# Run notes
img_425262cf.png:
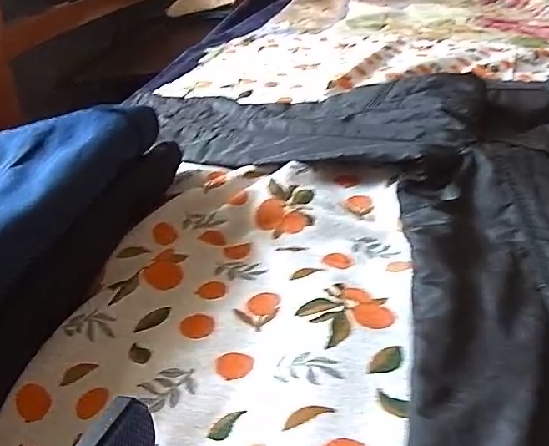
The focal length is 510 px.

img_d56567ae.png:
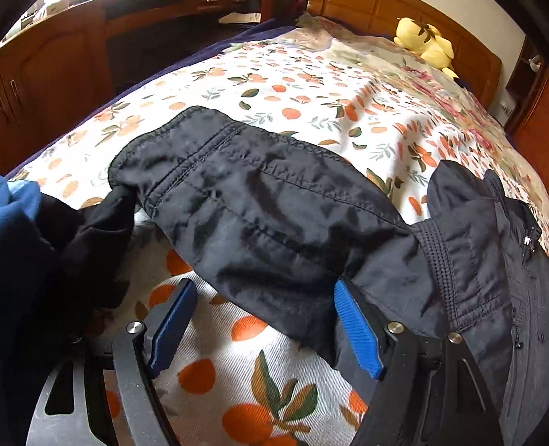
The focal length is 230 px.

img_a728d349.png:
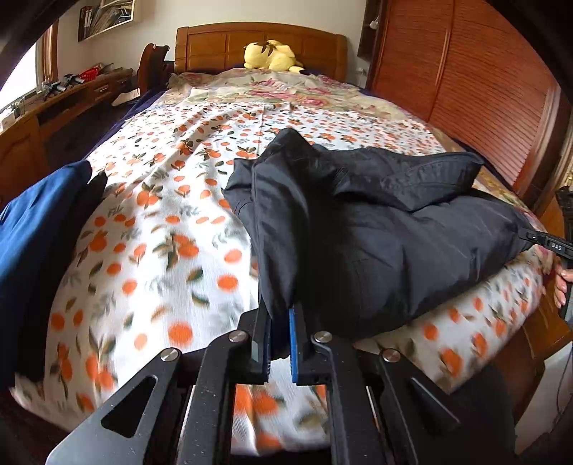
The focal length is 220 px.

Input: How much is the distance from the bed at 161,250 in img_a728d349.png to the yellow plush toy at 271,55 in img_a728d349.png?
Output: Around 167 centimetres.
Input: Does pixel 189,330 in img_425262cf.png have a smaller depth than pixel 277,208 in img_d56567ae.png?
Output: Nope.
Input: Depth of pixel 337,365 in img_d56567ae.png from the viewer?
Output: Around 9 centimetres.
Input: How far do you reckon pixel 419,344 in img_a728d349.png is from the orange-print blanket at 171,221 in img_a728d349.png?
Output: Around 32 centimetres.
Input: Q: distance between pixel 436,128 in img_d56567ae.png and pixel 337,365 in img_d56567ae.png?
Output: Around 39 centimetres.
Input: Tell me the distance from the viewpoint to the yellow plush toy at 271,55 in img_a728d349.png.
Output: Around 119 centimetres.
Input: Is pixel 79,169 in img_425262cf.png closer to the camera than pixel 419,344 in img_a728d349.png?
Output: Nope.
